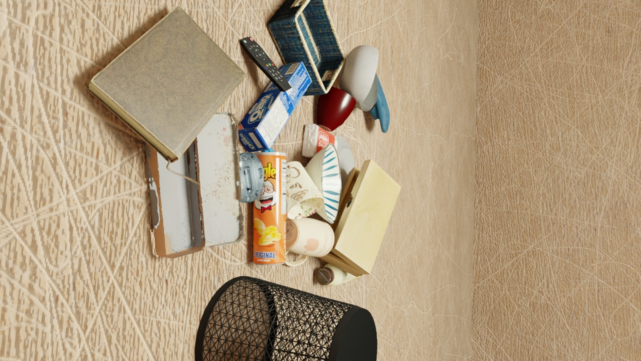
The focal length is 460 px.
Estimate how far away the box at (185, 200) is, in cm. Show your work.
Edge pixels: (216, 112), (226, 244)
Physical span parallel to the image plane ≈ 20.5 cm
Apparent span = √((226 − 216)² + (244 − 112)²) = 132 px
Depth = focal length × physical span ÷ apparent span = 460 × 20.5 ÷ 132 = 71.4 cm
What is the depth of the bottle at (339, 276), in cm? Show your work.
Edge pixels: (315, 272), (358, 277)
Physical span parallel to the image plane ≈ 10.6 cm
Apparent span = √((358 − 315)² + (277 − 272)²) = 43 px
Depth = focal length × physical span ÷ apparent span = 460 × 10.6 ÷ 43 = 113.4 cm
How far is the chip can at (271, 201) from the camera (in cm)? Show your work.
Edge pixels: (269, 151), (269, 264)
Physical span parallel to the image plane ≈ 21.6 cm
Apparent span = 264 − 151 = 113 px
Depth = focal length × physical span ÷ apparent span = 460 × 21.6 ÷ 113 = 87.9 cm
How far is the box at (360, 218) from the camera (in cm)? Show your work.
Edge pixels: (380, 166), (343, 270)
Physical span parallel to the image plane ≈ 26.4 cm
Apparent span = √((380 − 343)² + (270 − 166)²) = 110 px
Depth = focal length × physical span ÷ apparent span = 460 × 26.4 ÷ 110 = 110.4 cm
